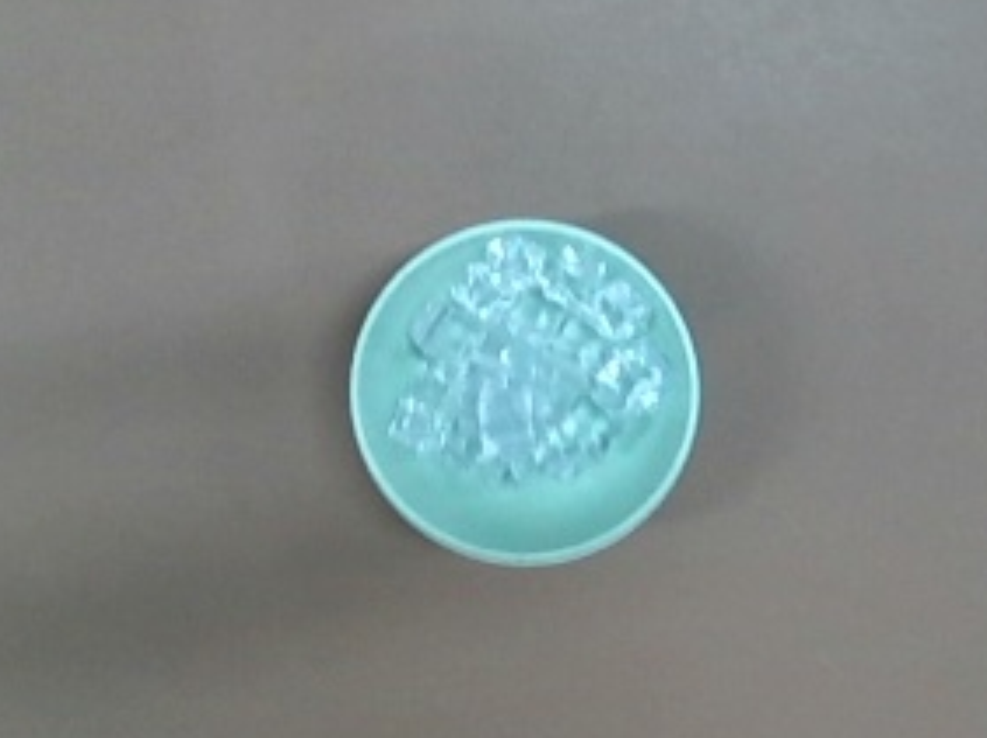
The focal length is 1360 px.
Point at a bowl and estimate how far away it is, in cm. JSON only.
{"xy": [526, 536], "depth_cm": 53.9}
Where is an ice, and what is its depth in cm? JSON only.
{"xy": [516, 362], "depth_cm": 54.0}
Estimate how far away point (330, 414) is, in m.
0.571
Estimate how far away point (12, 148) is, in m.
0.549
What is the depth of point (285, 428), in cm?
57.2
